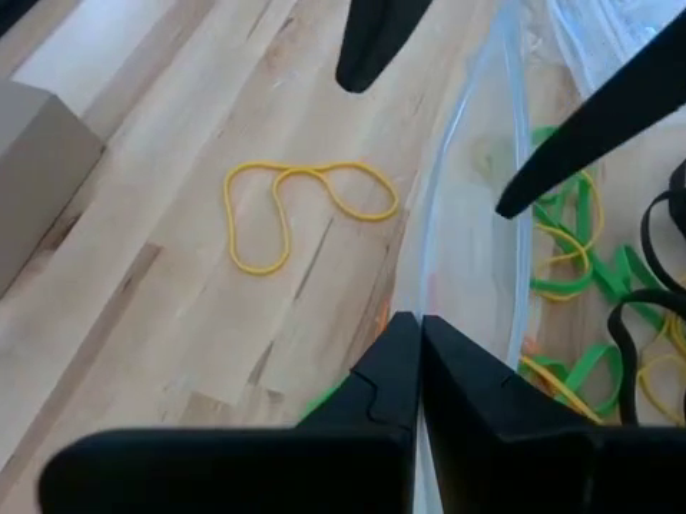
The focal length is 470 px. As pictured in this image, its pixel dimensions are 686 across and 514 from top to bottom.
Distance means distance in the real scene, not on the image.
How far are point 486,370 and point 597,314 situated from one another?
7.64 inches

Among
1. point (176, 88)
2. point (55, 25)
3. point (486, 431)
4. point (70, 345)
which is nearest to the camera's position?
point (486, 431)

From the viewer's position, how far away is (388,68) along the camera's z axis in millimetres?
319

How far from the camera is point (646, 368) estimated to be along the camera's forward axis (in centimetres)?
21.9

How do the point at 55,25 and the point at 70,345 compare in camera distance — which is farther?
the point at 55,25

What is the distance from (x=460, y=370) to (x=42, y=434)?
22.8 cm

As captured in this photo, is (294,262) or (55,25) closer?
(294,262)

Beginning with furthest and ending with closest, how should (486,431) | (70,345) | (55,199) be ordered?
(55,199), (70,345), (486,431)

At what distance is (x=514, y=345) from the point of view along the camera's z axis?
0.225 metres

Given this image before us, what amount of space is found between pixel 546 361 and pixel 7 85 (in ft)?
1.023

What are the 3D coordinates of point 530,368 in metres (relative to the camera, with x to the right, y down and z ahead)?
(0.091, 0.054, 0.217)

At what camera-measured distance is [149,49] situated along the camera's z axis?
33.8cm

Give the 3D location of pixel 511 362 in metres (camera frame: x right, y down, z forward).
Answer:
(0.083, 0.052, 0.220)

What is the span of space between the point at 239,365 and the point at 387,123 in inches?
6.81

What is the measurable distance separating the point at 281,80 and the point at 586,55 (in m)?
0.214

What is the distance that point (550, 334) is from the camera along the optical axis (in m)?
0.230

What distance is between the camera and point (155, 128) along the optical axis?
30.5 cm

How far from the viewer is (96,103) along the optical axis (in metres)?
0.316

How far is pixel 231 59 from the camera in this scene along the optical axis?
33.0 centimetres

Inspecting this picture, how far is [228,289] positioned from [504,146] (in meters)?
0.187

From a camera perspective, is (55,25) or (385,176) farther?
(55,25)

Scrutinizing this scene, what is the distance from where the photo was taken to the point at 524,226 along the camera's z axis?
25.8 cm

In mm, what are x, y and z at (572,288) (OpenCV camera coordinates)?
(122, 17, 237)
